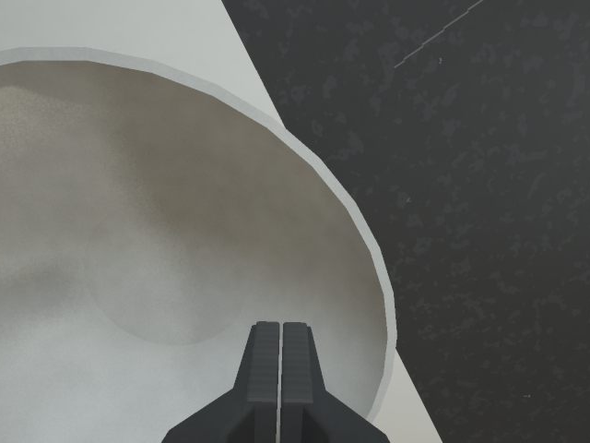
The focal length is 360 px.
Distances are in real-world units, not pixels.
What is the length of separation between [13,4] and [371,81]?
0.137 m

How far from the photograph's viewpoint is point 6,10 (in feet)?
0.434

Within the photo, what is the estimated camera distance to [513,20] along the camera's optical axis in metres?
0.135

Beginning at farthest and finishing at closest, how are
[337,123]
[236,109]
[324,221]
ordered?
[337,123] > [324,221] > [236,109]

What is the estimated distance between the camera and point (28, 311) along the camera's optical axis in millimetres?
162

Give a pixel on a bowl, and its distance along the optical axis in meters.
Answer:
(114,251), 0.162 meters

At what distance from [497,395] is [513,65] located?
16.9cm

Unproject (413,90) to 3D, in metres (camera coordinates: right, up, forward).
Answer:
(0.047, 0.052, 0.144)

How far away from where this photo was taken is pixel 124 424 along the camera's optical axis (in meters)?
0.173

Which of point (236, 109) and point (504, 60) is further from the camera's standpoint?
point (504, 60)

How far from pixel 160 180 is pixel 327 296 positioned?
85 millimetres

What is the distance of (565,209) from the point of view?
0.162 metres

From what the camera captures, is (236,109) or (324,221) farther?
(324,221)

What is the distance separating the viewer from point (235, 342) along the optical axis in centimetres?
17.9

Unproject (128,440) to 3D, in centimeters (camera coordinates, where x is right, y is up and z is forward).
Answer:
(-7.9, -10.4, 17.0)

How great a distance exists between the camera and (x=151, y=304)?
0.172 meters

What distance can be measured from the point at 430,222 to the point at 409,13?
8.5 cm

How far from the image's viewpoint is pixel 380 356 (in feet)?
0.405
